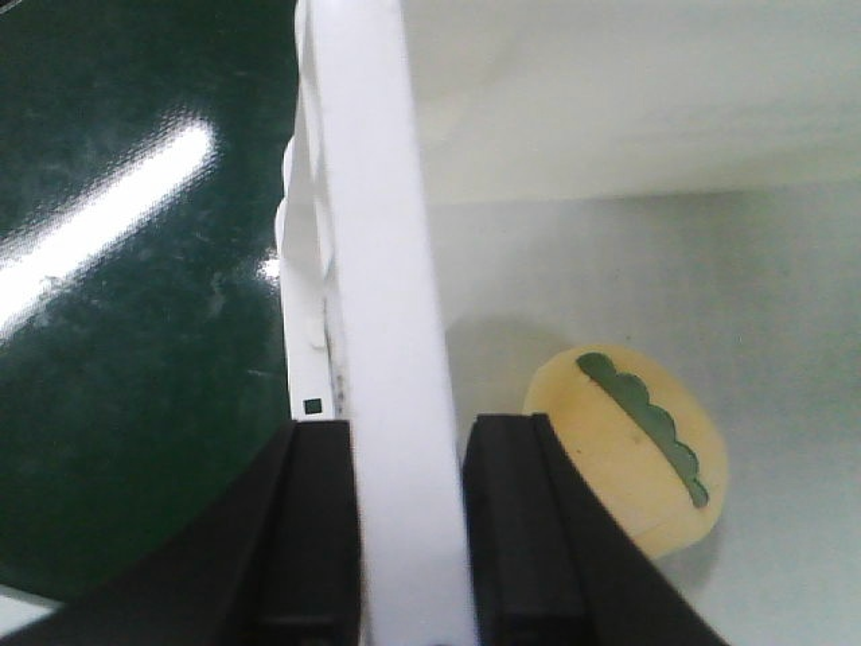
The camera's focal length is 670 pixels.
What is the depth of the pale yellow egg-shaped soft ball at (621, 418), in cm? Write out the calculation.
True size ≈ 9.1 cm
Opposite edges: (565, 352), (712, 526)
Apparent size = √((712 − 565)² + (526 − 352)²) = 228 px
Distance = focal length × true size ÷ apparent size = 670 × 9.1 ÷ 228 = 26.7 cm
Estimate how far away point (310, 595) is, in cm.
7.5
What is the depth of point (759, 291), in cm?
37.1
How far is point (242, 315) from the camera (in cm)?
38.9
